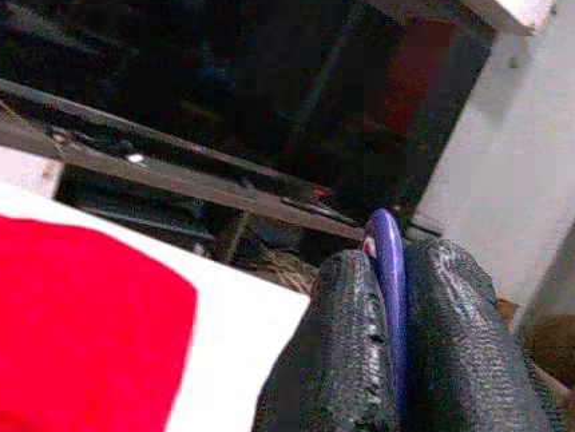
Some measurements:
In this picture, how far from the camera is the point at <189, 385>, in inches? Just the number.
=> 15
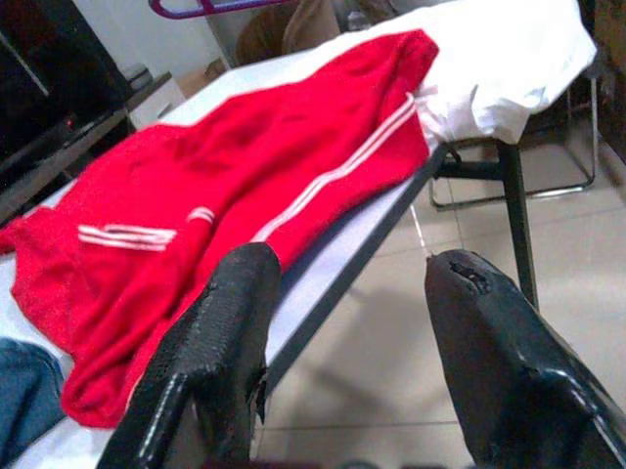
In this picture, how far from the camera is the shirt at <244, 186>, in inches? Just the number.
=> 13
